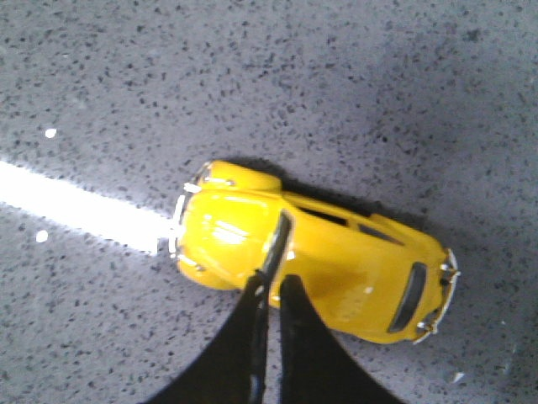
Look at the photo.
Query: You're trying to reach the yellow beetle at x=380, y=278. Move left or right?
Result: right
